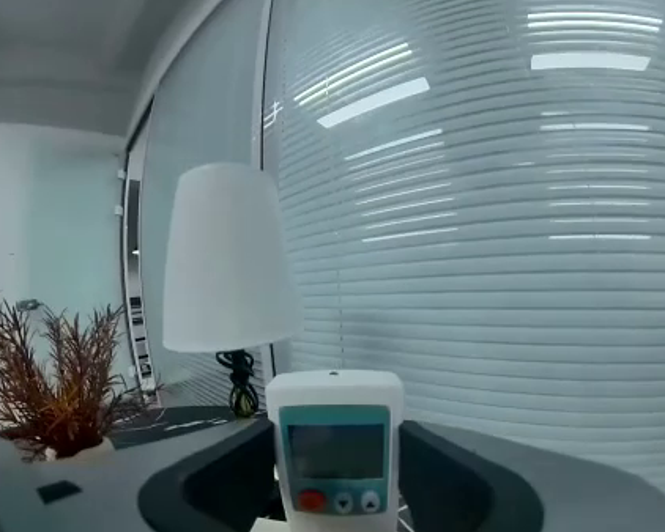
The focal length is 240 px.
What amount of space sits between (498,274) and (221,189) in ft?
1.025

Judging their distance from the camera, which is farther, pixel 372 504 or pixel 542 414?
pixel 542 414

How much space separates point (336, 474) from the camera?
69 millimetres

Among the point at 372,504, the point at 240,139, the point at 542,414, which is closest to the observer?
the point at 372,504

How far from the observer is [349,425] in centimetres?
7.2

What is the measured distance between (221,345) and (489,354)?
0.302m

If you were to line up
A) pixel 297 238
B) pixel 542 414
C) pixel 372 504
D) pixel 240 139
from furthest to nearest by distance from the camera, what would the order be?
1. pixel 240 139
2. pixel 297 238
3. pixel 542 414
4. pixel 372 504

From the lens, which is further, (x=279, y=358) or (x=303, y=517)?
(x=279, y=358)

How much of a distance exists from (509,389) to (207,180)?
0.413 m

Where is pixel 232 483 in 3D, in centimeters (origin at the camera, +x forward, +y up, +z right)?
(5.0, -6.4, -3.1)

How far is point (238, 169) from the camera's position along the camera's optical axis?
0.218 m

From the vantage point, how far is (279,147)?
1.556 ft

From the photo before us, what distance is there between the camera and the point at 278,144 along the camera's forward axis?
0.477 metres

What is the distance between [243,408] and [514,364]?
33.1 cm

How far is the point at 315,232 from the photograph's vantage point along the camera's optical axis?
417mm

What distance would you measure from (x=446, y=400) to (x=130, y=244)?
247.9 centimetres

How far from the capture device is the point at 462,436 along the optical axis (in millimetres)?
57

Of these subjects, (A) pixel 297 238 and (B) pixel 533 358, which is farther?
(A) pixel 297 238

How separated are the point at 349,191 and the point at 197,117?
2.390 feet

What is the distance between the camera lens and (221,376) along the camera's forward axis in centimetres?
58.5

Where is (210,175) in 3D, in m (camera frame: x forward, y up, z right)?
(0.209, 0.088, -0.113)

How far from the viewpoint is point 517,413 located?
22.1 centimetres

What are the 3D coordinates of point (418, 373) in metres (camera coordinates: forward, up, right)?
(0.304, -0.151, 0.124)
